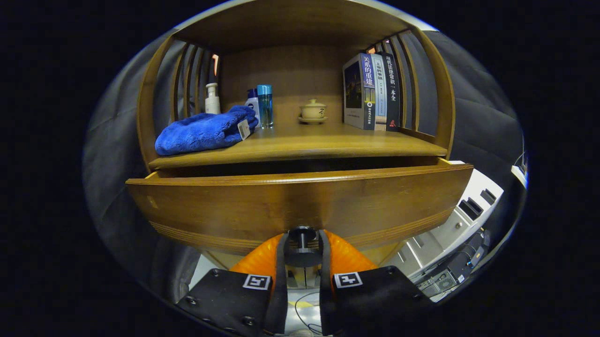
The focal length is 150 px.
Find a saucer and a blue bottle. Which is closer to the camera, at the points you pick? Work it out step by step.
Saucer: at (311, 120), depth ~ 41.7 cm
Blue bottle: at (265, 94), depth ~ 35.7 cm
Compare the depths: 35.7 < 41.7
Closer: blue bottle
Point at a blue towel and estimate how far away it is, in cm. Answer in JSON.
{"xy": [207, 131], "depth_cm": 17.7}
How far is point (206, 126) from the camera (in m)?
0.180
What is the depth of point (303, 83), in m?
0.437
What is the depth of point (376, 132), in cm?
31.2
